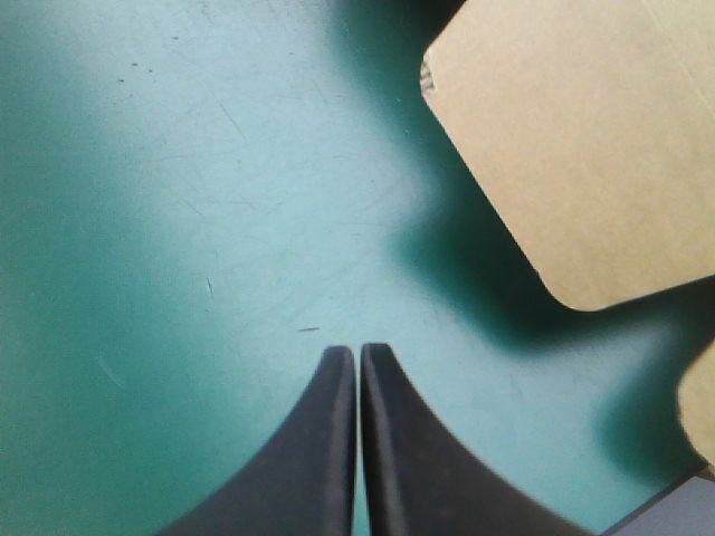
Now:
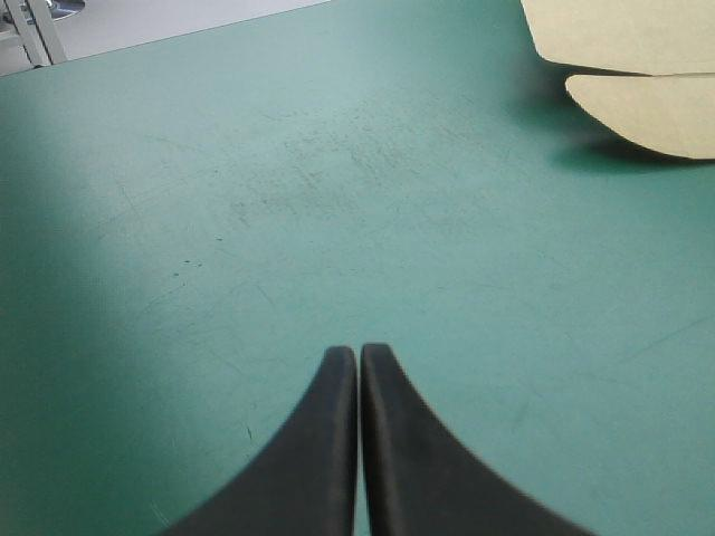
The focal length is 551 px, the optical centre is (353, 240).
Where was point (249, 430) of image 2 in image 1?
[209, 282]
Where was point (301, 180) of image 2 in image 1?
out of view
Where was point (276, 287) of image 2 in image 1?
[245, 110]
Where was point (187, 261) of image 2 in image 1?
[134, 64]
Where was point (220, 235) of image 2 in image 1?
[177, 31]
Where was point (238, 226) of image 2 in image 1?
[199, 20]
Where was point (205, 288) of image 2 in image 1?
[157, 103]
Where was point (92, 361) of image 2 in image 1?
[22, 183]
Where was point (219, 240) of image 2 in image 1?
[175, 39]
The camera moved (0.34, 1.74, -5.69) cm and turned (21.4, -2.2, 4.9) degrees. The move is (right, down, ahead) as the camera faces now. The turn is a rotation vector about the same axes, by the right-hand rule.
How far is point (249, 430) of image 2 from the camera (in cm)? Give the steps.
Same point in image 1: (209, 282)
Lens distortion: small
With the camera's turn undone = (209, 282) rotated by (-21.4, 2.2, -4.9) degrees = (231, 517)
Shift in y = 517 - 430 = 87 px
Pixels from centre = 517 - 240 = 277 px
Depth = (focal length · move down - pixels from centre · move ahead) / shift = (551 · 1.74 - 277 · (-5.69)) / 87 = (958.74 - (-1576.13)) / 87 = 2534.87 / 87 = 29.1 cm
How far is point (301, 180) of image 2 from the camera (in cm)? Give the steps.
Same point in image 1: out of view, so can't triangulate
Depth by eye ≈ 45.2 cm
